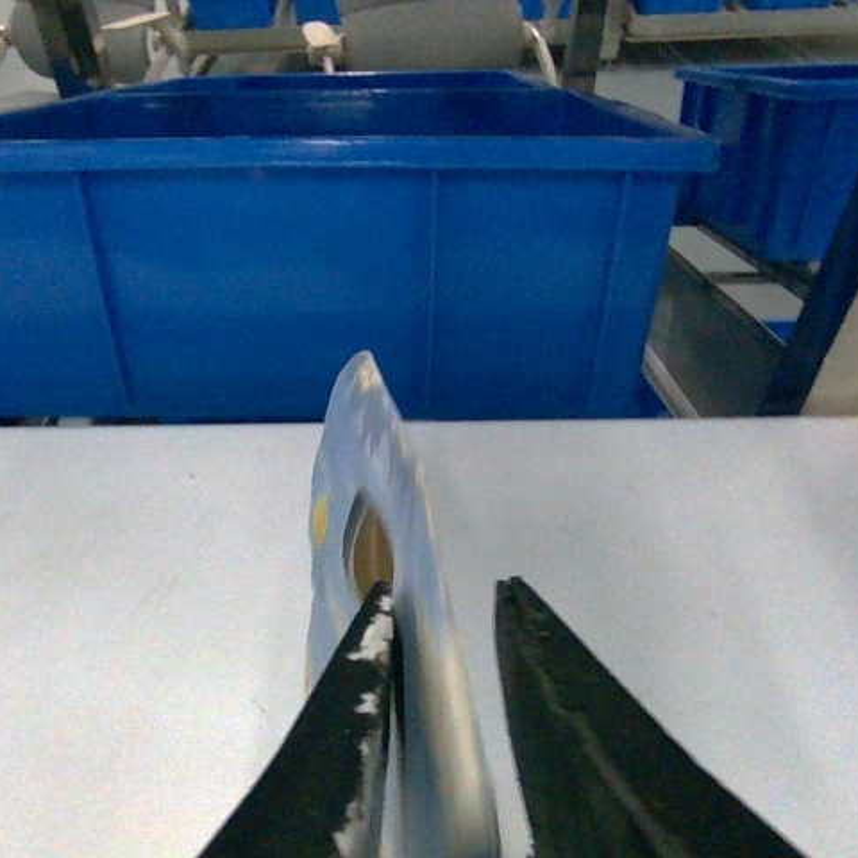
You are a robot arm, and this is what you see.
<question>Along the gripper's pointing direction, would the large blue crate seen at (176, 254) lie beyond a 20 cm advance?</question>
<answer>Yep</answer>
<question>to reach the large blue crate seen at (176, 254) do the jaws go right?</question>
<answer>Nope</answer>
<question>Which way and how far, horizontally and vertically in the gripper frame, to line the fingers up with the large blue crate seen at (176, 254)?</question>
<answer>Left by 12.5 cm and down by 4.4 cm</answer>
